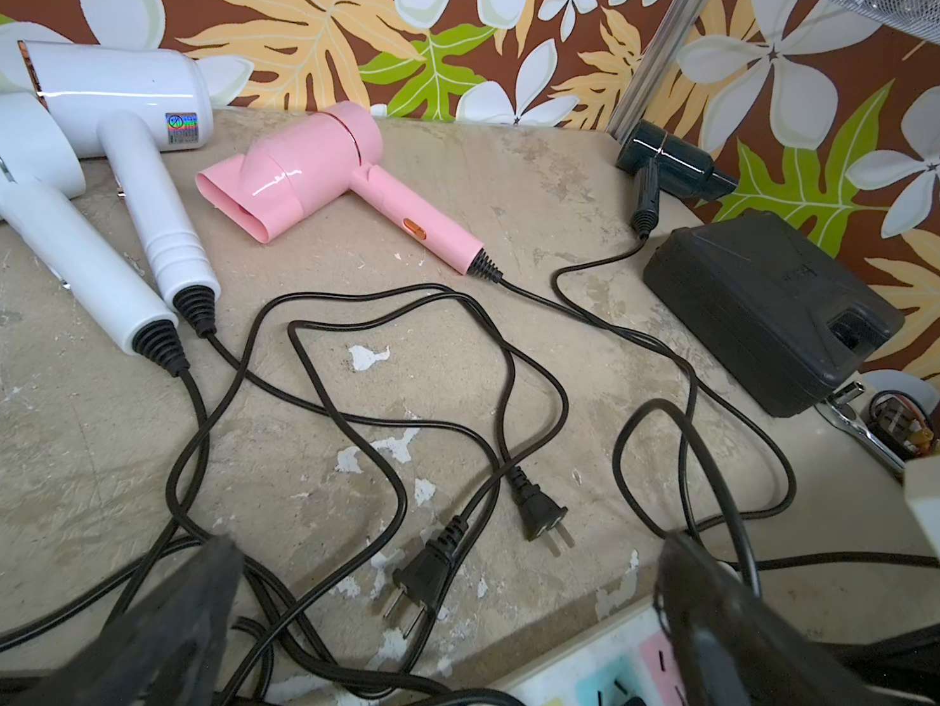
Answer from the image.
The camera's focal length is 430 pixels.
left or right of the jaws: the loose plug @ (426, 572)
My answer: left.
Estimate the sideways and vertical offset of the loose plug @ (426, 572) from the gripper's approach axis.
Go 1.3cm left and 11.9cm down.
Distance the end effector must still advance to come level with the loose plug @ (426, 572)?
Looks like 7.8cm.
